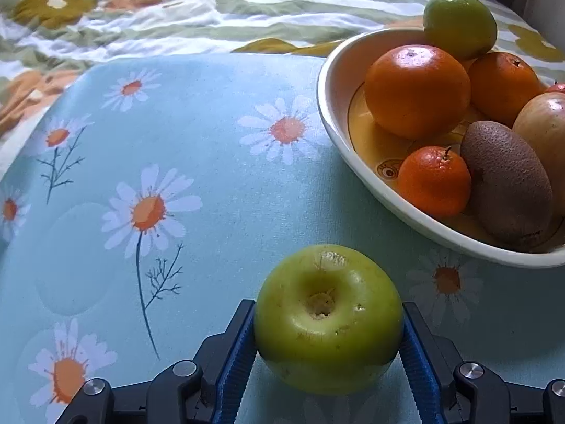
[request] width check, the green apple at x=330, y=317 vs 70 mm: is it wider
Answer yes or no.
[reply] No
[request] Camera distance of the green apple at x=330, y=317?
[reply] Approx. 100 mm
